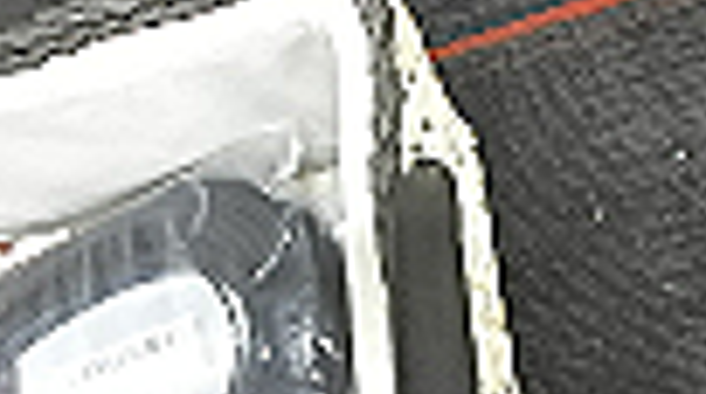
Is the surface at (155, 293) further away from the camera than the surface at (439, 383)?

Yes

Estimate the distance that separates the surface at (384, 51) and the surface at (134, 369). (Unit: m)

0.205 m

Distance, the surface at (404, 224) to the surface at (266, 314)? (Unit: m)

0.117 m

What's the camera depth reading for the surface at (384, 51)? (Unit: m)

0.171 m

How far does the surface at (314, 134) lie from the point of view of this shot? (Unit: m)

0.278 m

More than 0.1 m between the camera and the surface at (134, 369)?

Yes

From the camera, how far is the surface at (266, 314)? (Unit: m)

0.256 m

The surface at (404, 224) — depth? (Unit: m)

0.159 m

